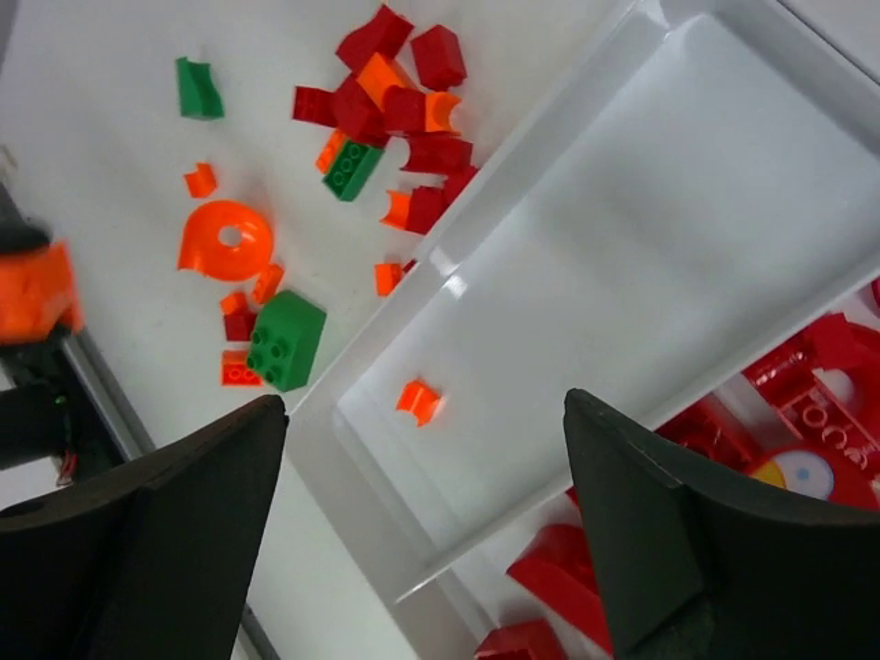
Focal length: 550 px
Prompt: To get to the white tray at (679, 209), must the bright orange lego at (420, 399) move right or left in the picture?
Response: right

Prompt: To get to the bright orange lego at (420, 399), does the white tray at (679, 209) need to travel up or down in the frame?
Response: down

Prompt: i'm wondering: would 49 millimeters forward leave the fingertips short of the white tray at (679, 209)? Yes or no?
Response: yes

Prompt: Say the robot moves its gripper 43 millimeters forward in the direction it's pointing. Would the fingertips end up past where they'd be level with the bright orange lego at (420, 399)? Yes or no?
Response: no

